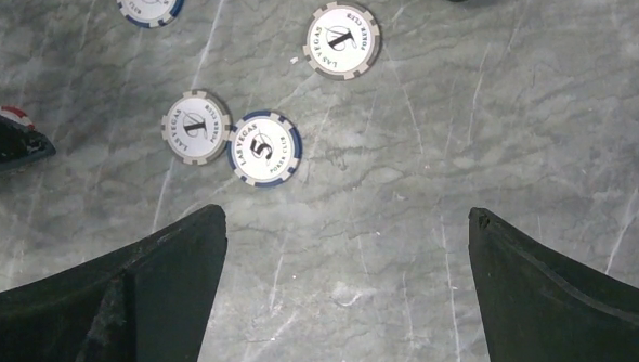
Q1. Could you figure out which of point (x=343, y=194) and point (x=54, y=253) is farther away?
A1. point (x=54, y=253)

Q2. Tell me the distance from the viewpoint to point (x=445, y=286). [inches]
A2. 9.2

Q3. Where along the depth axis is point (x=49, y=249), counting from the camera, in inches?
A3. 11.5

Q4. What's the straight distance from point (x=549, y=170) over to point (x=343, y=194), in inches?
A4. 4.0

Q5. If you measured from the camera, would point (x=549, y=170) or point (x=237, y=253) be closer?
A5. point (x=549, y=170)

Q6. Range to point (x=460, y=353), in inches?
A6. 9.3

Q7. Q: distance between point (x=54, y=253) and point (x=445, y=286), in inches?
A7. 8.9

